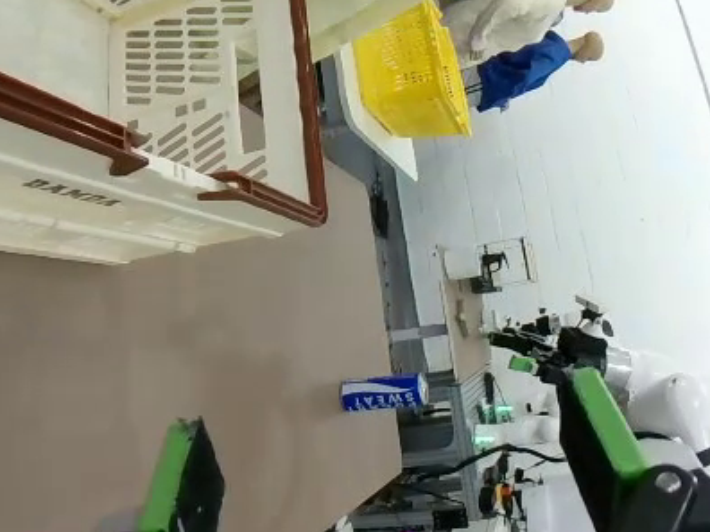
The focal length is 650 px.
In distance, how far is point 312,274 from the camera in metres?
0.979

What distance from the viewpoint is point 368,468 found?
1074mm

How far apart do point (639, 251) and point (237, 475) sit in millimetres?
3981

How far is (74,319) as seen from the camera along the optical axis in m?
0.492

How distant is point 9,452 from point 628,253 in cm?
426.4

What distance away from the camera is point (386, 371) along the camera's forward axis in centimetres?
125.8

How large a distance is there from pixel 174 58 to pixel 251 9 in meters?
0.085

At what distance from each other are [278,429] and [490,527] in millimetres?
2499

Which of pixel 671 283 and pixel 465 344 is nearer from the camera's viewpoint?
pixel 465 344

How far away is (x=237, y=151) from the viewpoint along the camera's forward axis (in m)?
0.523

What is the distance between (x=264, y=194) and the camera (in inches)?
15.61

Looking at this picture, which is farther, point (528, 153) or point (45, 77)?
point (528, 153)

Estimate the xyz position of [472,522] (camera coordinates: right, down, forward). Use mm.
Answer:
(543, 1203, 2846)

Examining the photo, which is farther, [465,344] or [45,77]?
[465,344]

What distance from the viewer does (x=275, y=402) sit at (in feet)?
2.621

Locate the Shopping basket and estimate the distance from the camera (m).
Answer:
[65,183], 0.306 m

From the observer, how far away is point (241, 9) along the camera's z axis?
53.3 cm

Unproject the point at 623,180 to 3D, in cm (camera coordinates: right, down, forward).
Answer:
(183.5, -58.0, 415.8)
